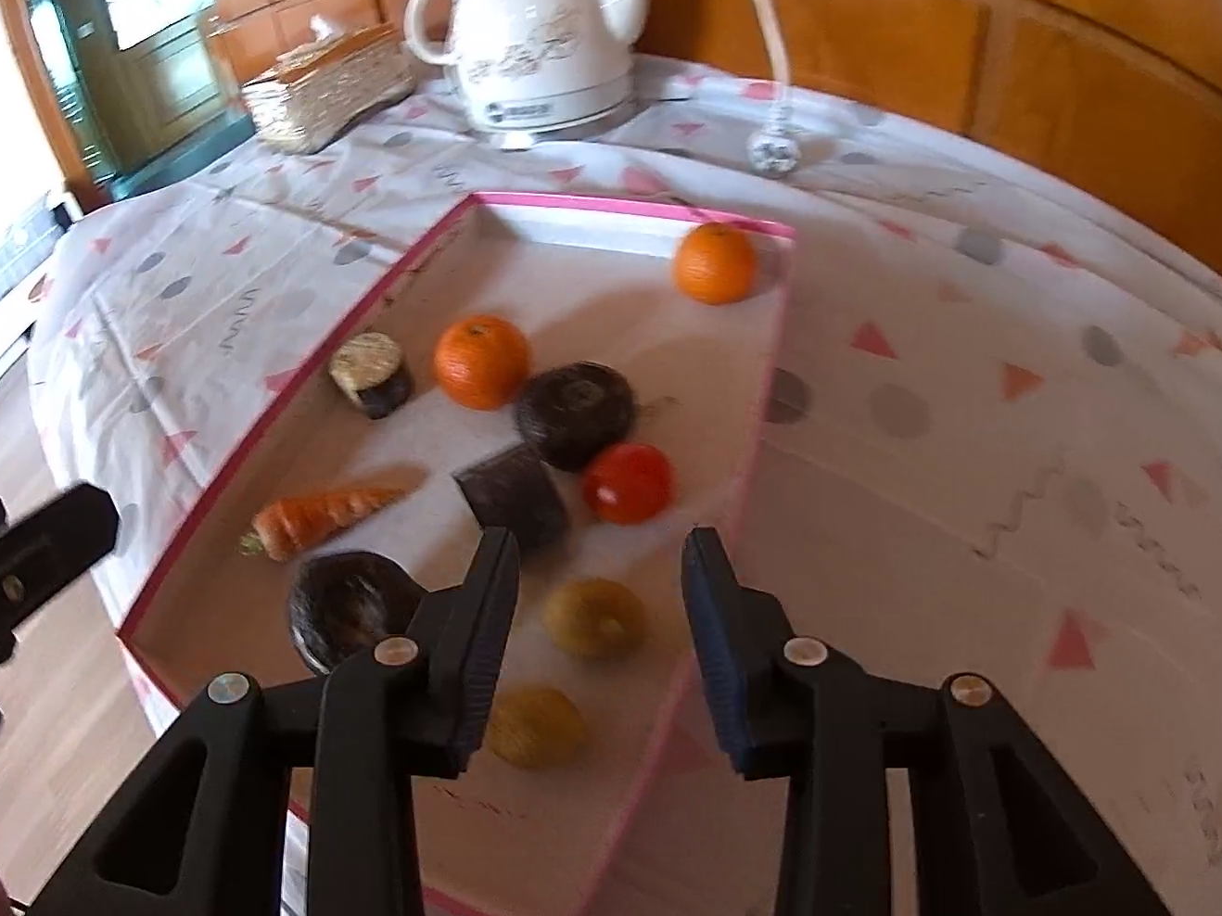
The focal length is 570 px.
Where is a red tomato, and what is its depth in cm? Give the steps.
Location: (629, 482)
Edge pixels: (582, 483), (673, 483)
Size in the image = 673 - 582 = 91 px
Physical size ≈ 3.0 cm
Distance = focal length * physical size / size in the image = 570 * 3.0 / 91 = 18.8 cm
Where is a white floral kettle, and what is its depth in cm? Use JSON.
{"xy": [546, 31], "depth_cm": 36.4}
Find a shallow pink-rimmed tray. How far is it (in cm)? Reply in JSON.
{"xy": [515, 850], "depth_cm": 12.3}
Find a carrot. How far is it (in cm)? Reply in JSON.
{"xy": [294, 524], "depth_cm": 18.7}
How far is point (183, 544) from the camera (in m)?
0.174
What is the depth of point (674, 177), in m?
0.344
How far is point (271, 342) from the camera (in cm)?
29.8
